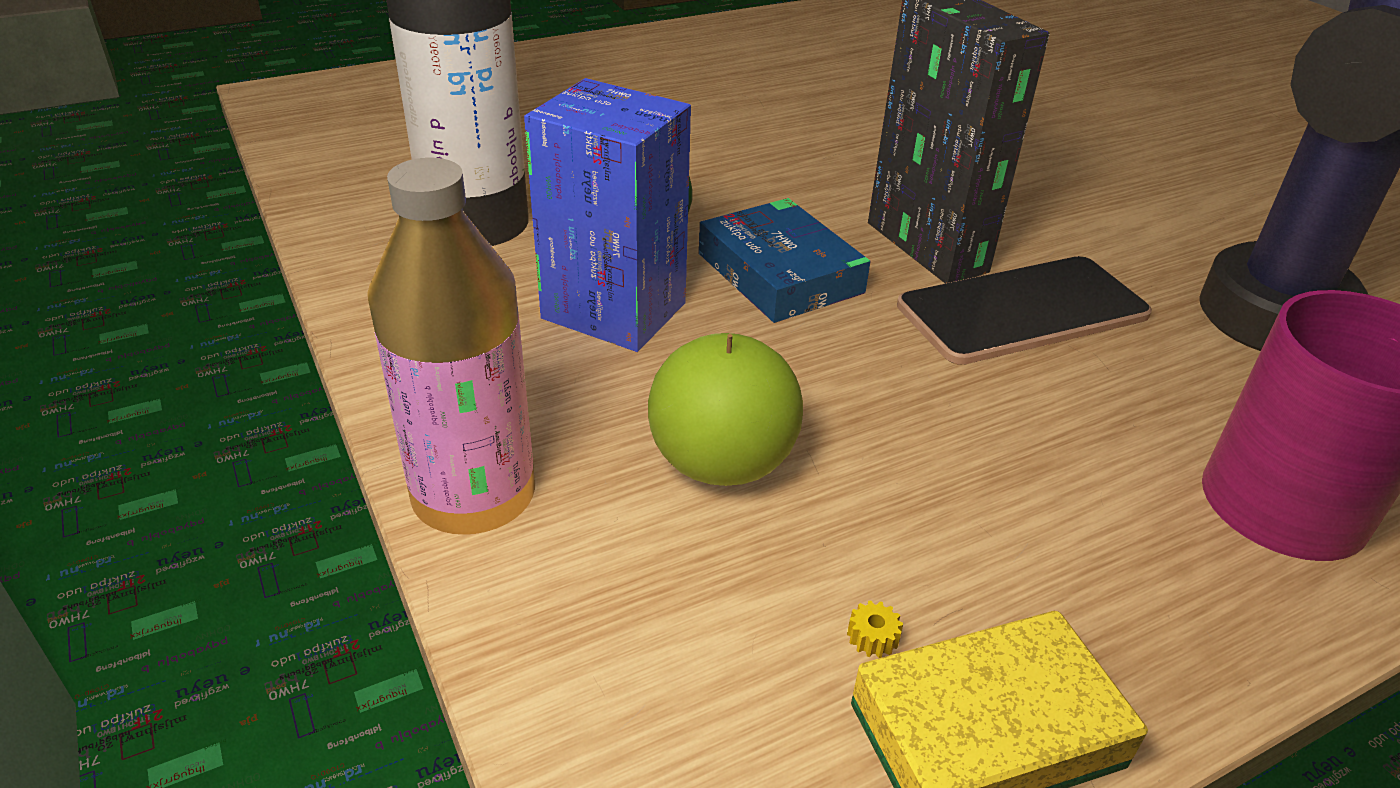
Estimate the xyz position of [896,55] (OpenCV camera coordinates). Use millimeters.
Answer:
(130, -224, 674)

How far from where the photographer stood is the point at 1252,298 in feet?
2.081

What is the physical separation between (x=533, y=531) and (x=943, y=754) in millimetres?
224

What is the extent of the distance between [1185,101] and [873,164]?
347mm

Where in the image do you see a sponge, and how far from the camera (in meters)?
(997, 710), 0.405 meters

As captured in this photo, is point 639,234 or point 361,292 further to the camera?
point 361,292

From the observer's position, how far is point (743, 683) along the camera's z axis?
443mm

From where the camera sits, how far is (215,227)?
2.143 m

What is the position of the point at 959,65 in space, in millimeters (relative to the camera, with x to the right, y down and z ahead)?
(159, -201, 624)

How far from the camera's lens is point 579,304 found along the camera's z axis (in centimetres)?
62.5

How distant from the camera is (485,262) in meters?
0.435

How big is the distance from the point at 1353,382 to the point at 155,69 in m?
3.048

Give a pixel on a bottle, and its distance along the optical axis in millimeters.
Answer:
(451, 357), 437 millimeters

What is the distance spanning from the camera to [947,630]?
1.539ft

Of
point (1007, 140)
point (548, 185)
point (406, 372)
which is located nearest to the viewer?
point (406, 372)

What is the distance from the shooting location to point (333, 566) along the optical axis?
56.75 inches

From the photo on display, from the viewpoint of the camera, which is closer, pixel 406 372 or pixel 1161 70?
pixel 406 372

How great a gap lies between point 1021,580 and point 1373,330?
0.717ft

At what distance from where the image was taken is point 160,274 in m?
1.999
